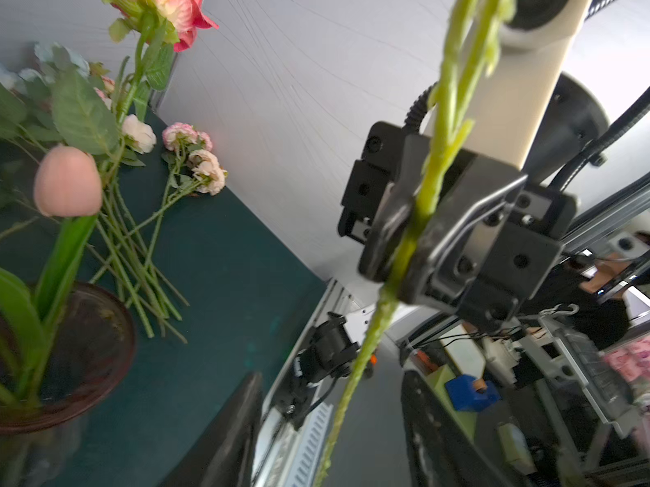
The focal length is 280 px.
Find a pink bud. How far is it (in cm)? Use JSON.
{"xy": [68, 190], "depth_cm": 17.4}
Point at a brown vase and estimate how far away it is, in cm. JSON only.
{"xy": [13, 447], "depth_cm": 20.1}
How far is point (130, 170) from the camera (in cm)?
59.4
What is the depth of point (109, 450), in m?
0.322
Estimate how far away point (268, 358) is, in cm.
53.0
